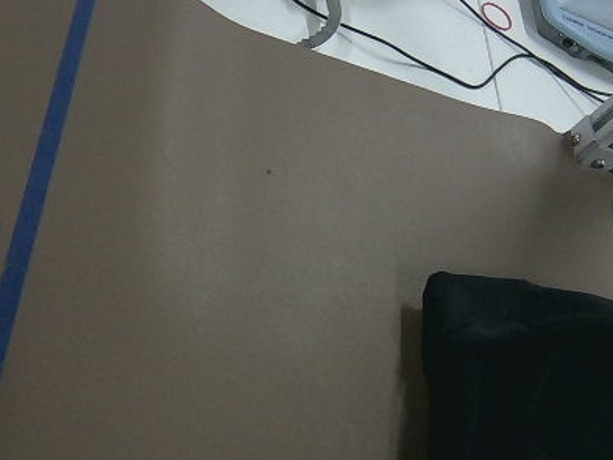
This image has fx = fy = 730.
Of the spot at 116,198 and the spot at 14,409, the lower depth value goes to the spot at 14,409.
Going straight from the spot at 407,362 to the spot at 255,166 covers 14 centimeters.
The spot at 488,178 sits 50 centimeters from the camera.
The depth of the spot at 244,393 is 34 centimeters.
